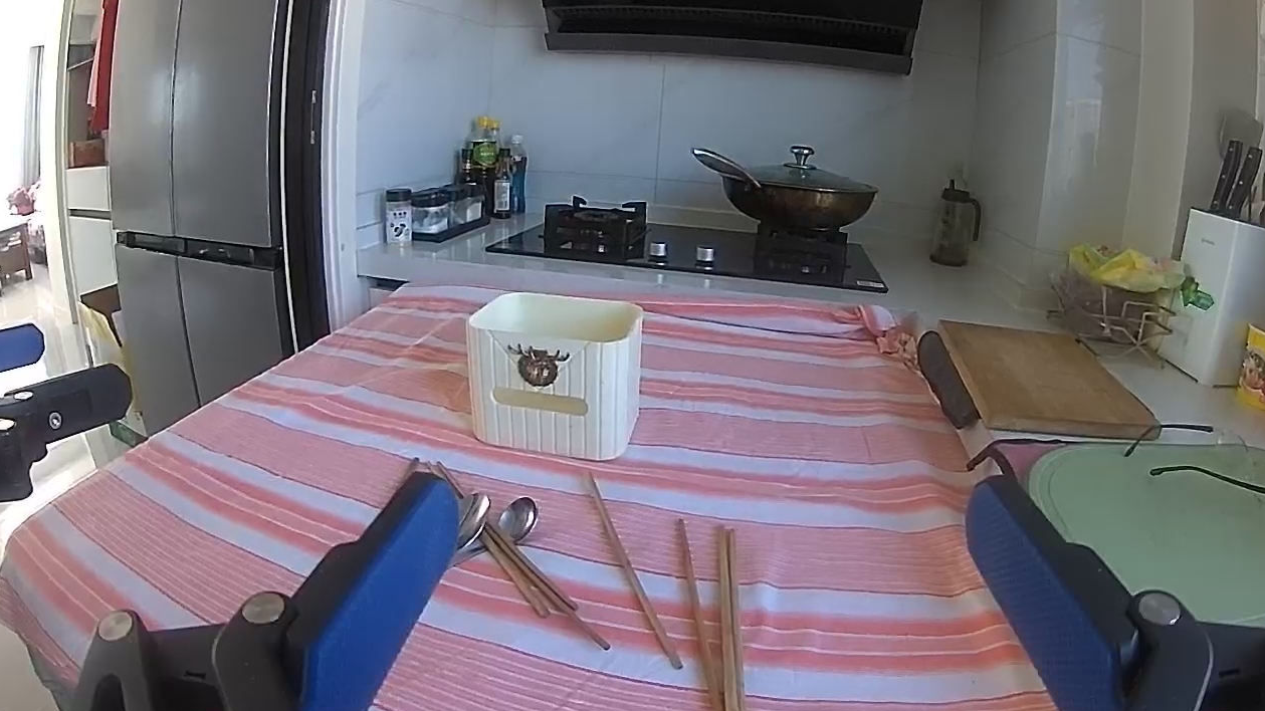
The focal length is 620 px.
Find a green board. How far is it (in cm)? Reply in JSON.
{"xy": [1108, 507], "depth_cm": 39.6}
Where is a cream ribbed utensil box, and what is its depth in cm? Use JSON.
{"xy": [556, 367], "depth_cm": 54.9}
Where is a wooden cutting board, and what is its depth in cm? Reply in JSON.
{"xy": [1024, 380], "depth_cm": 64.2}
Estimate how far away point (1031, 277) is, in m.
1.004
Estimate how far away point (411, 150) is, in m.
1.199
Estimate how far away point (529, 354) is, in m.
0.547
